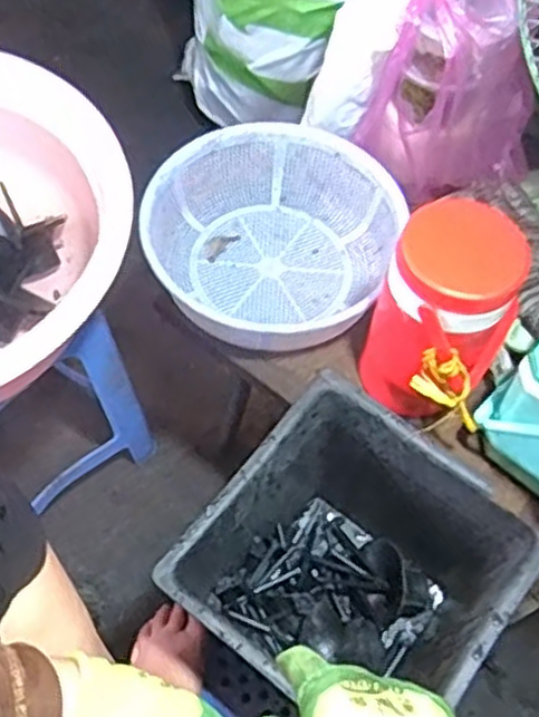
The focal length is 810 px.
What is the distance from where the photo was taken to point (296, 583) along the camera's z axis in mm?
812

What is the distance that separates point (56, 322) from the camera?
68.0 centimetres

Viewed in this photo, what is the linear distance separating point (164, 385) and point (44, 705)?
2.777ft

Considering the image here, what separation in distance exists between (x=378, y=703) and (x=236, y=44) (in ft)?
3.669

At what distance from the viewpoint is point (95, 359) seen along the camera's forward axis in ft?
3.126

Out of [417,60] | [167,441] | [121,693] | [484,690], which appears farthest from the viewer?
[167,441]

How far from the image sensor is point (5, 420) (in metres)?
1.225

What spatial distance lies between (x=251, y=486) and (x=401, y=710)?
1.047 feet

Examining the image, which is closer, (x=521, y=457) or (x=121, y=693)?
(x=121, y=693)

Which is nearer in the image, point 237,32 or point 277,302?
point 277,302

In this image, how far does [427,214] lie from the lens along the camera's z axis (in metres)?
0.674

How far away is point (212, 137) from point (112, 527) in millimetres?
606

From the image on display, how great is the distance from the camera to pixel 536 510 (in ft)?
2.570

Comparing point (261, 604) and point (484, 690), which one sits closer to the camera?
point (261, 604)

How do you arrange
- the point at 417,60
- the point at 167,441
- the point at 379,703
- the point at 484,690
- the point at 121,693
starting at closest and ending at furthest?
the point at 379,703
the point at 121,693
the point at 417,60
the point at 484,690
the point at 167,441

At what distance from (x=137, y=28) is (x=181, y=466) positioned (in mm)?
979

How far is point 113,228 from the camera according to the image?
74.2cm

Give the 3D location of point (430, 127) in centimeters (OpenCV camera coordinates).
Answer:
(17.0, -24.5, 86.1)

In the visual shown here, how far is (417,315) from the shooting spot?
668 mm

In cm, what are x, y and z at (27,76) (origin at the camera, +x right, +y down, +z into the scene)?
(-25.0, -29.1, 82.1)

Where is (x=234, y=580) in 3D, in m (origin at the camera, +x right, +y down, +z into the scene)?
(-0.034, 0.215, 0.785)

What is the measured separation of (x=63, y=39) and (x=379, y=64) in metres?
1.080

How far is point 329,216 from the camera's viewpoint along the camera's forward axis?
3.069 feet
